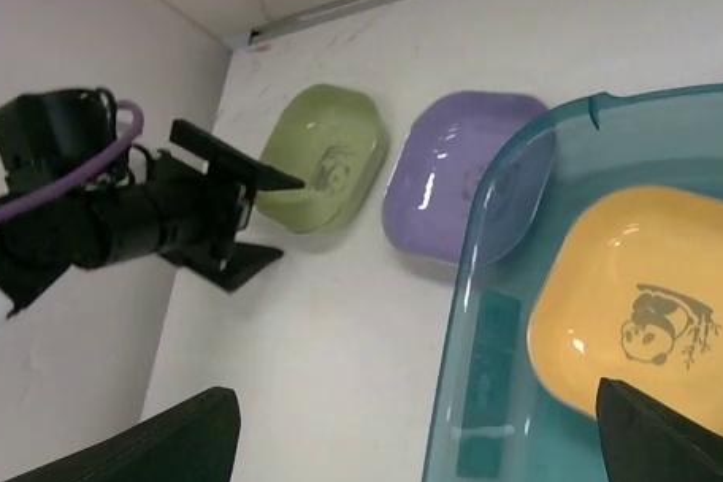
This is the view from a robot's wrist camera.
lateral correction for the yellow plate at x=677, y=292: right
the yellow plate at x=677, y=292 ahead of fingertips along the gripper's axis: 6.7 in
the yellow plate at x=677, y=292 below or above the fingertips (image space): above
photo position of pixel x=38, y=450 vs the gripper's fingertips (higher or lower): lower
